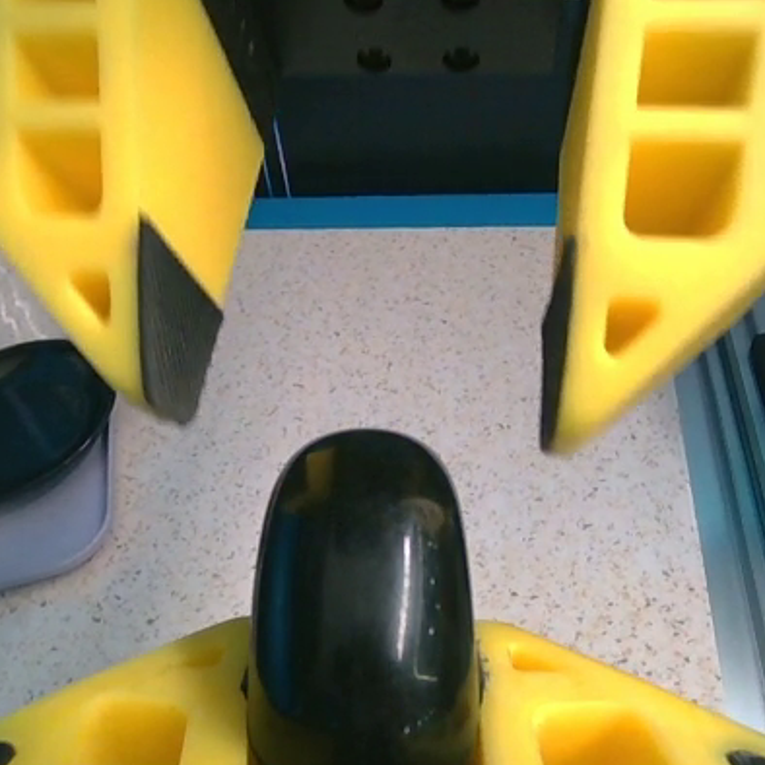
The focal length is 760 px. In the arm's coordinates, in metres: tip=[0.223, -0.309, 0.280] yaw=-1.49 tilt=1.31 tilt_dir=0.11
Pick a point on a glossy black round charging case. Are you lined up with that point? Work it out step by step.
Glossy black round charging case: pixel (358, 595)
Where the gripper would land if lowered vertically: (367, 666)
Gap right in the picture ≈ 0.004 m
Gap up in the picture ≈ -0.012 m (measured in the arm's xy plane; from this camera angle, the point appears above the landing spot)
Picture right, in the arm's axes = (cos(yaw), sin(yaw)) = (cos(-1.49), sin(-1.49)) = (0.081, -0.997)
Picture up, in the arm's axes = (-sin(yaw), cos(yaw)) = (0.997, 0.081)
Move = gap right × picture right + gap up × picture up = 0.004 × (0.081, -0.997) + (-0.012) × (0.997, 0.081) = (-0.012, -0.005) m
Goal = tip + move = (0.223, -0.309) + (-0.012, -0.005) = (0.211, -0.314) m
Distance to move = √((-0.012)² + (-0.005)²) = 0.013 m
Lined up (within 0.02 m)? 0.013 < 0.02, so yes
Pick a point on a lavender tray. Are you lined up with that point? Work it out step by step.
Lavender tray: pixel (28, 556)
Where the gripper would land if lowered vertically: (367, 666)
Gap right in the picture ≈ -0.236 m
Gap up in the picture ≈ 0.218 m
Picture right, in the arm's axes = (cos(yaw), sin(yaw)) = (cos(-1.49), sin(-1.49)) = (0.081, -0.997)
Picture up, in the arm's axes = (-sin(yaw), cos(yaw)) = (0.997, 0.081)
Move = gap right × picture right + gap up × picture up = -0.236 × (0.081, -0.997) + 0.218 × (0.997, 0.081) = (0.198, 0.253) m
Goal = tip + move = (0.223, -0.309) + (0.198, 0.253) = (0.421, -0.056) m
Distance to move = √(0.198² + 0.253²) = 0.321 m
Lined up (within 0.02 m)? 0.321 ≥ 0.02, so no
